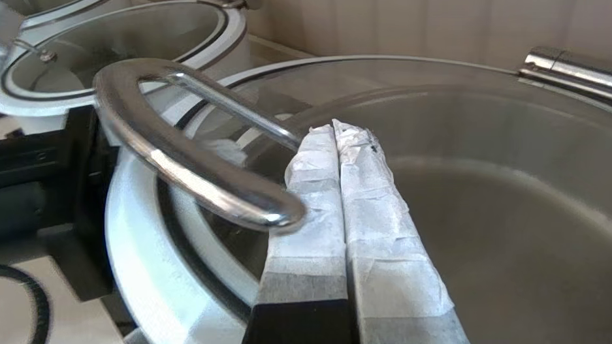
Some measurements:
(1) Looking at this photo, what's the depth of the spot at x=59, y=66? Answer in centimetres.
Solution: 56.3 centimetres
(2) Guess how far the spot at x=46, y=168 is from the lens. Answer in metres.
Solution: 0.200 metres
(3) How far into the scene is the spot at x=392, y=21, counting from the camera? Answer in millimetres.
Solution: 508 millimetres
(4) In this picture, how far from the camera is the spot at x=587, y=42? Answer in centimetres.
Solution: 36.1 centimetres
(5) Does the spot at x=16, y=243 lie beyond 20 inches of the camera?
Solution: No
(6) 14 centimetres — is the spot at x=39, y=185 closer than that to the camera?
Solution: No
